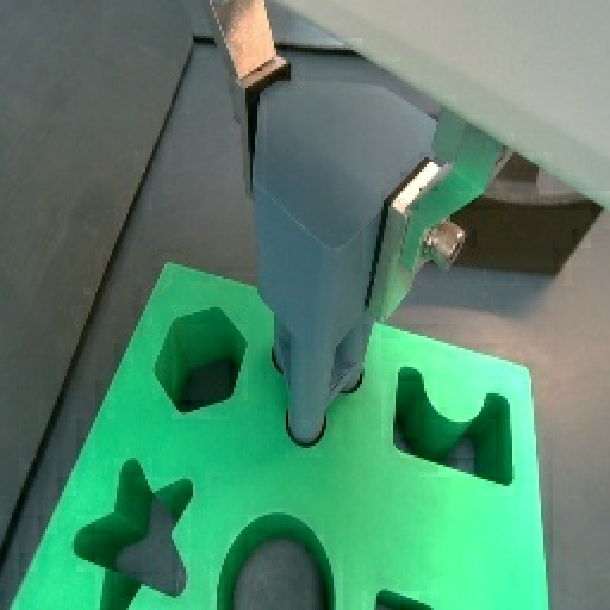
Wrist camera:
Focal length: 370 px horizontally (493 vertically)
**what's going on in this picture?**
a gripper is holding a blue-grey piece with its prongs at the holes of a green shape-sorting board that has other cutouts like a star and a hexagon.

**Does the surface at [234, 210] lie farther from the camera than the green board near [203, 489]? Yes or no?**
yes

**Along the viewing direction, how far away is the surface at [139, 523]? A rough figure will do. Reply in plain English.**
Approximately 8 in.

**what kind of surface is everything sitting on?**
it's all on a plain dark grey surface.

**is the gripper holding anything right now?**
yes, it's gripping a blue-grey block with prongs at the bottom.

